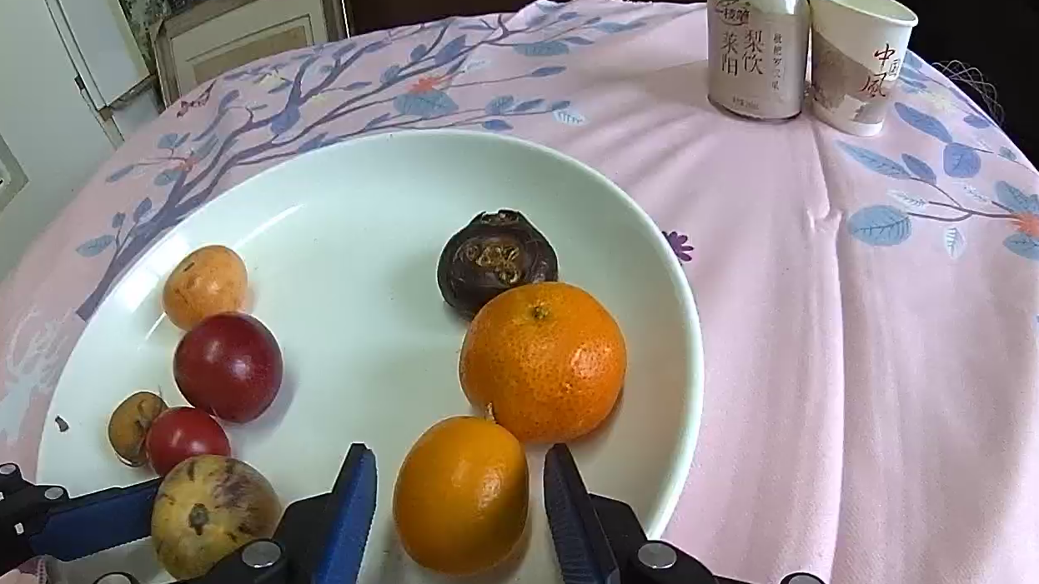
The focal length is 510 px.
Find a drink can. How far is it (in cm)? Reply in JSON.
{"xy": [757, 7], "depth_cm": 20.6}
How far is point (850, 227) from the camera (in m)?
0.184
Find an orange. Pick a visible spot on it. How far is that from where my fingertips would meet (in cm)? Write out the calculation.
Where the fingertips would meet: at (466, 470), depth ≈ 12.9 cm
Orange: at (544, 352), depth ≈ 13.1 cm
Forward = object depth − fingertip depth = 13.1 − 12.9 = 0.2 cm
Right of the fingertips ≈ 2.0 cm
Down from the fingertips ≈ -3.0 cm
Distance = √(forward² + right² + down²) = √(0.2² + 2.0² + (-3.0)²) = 3.6 cm
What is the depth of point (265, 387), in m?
0.170
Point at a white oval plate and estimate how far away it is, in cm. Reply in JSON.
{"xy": [340, 232], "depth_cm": 24.6}
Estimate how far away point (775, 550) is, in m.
0.118
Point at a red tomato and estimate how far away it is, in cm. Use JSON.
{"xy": [183, 431], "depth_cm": 15.3}
